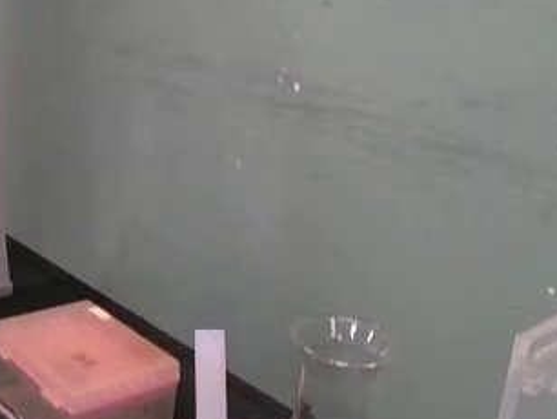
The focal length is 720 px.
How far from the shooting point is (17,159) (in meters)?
1.360

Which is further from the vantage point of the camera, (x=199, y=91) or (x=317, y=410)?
(x=199, y=91)

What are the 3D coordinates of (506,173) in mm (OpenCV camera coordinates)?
(205, -33, 692)

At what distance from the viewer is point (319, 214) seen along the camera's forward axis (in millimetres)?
849

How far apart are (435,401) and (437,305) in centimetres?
10.4

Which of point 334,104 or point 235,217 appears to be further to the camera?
point 235,217

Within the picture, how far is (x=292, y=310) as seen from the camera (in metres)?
0.902

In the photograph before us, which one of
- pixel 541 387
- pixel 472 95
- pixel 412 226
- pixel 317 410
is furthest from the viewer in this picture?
pixel 412 226

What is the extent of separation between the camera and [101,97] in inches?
44.40

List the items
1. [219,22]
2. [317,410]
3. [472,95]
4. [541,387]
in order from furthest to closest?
[219,22] → [472,95] → [317,410] → [541,387]

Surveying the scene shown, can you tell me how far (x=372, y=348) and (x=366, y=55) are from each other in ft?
1.685

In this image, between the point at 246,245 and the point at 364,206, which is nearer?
the point at 364,206

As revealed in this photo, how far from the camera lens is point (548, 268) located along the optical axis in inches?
26.74

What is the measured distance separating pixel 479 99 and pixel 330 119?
176 millimetres

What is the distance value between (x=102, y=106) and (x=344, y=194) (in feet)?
1.614

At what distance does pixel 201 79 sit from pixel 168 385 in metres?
0.570

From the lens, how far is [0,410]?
0.281 metres

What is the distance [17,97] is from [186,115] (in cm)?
51.0

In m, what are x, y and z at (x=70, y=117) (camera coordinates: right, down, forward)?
(-0.360, -0.160, 1.205)

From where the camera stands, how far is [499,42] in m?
0.677

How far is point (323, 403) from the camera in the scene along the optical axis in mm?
309

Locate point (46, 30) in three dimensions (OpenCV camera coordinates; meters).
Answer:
(-0.409, -0.319, 1.219)

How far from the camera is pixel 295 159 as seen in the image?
86.2 cm
